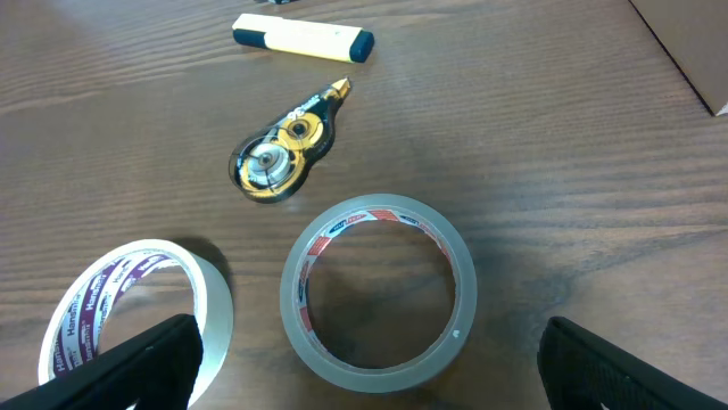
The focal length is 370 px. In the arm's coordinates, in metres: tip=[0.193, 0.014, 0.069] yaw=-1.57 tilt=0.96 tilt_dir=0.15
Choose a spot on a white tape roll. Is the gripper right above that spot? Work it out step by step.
White tape roll: pixel (69, 347)
Spot straight below the gripper: (400, 362)
Gap right in the picture ≈ -0.172 m
Gap up in the picture ≈ 0.008 m
Picture right, in the arm's axes = (cos(yaw), sin(yaw)) = (cos(-1.57), sin(-1.57)) = (0.001, -1.000)
Picture up, in the arm's axes = (-sin(yaw), cos(yaw)) = (1.000, 0.001)
Move = gap right * picture right + gap up * picture up = -0.172 * (0.001, -1.000) + 0.008 * (1.000, 0.001) = (0.008, 0.172) m
New position = tip + move = (0.193, 0.014) + (0.008, 0.172) = (0.201, 0.186) m
Distance to move = sqrt(0.008^2 + 0.172^2) = 0.172 m
Lined up (within 0.02 m)? 0.172 >= 0.02, so no
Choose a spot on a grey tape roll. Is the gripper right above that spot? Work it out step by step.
Grey tape roll: pixel (380, 206)
Spot straight below the gripper: (400, 362)
Gap right in the picture ≈ -0.007 m
Gap up in the picture ≈ 0.075 m
Picture right, in the arm's axes = (cos(yaw), sin(yaw)) = (cos(-1.57), sin(-1.57)) = (0.001, -1.000)
Picture up, in the arm's axes = (-sin(yaw), cos(yaw)) = (1.000, 0.001)
Move = gap right * picture right + gap up * picture up = -0.007 * (0.001, -1.000) + 0.075 * (1.000, 0.001) = (0.075, 0.007) m
New position = tip + move = (0.193, 0.014) + (0.075, 0.007) = (0.268, 0.021) m
Distance to move = sqrt(0.075^2 + 0.007^2) = 0.075 m
Lined up (within 0.02 m)? 0.075 >= 0.02, so no
